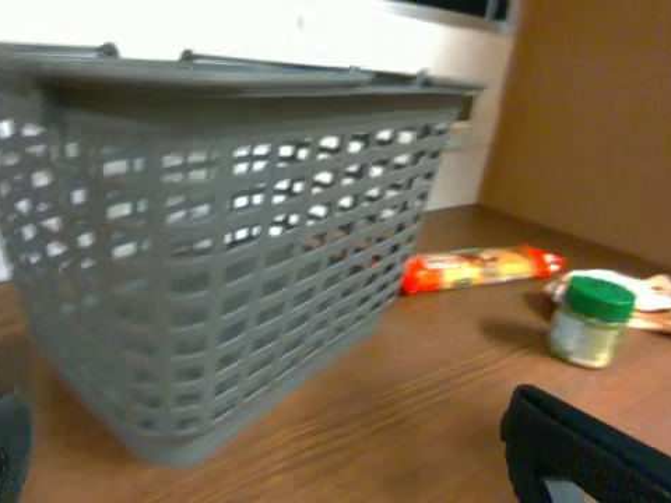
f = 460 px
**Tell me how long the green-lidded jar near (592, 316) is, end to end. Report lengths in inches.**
Somewhere around 3.8 in.

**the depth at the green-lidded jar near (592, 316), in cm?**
47.3 cm, roughly.

